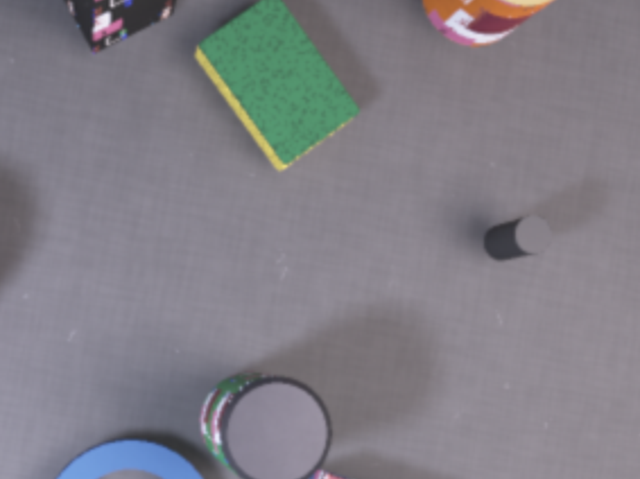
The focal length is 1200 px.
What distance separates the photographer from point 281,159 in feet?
2.612

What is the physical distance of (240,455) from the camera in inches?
26.85

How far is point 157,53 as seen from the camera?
81.7 centimetres

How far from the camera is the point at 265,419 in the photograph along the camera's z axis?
2.252 feet

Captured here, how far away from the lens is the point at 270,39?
2.629ft

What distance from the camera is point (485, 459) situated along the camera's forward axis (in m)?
0.836

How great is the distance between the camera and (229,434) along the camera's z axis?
2.236 feet

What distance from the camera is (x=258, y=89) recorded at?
79.7 centimetres
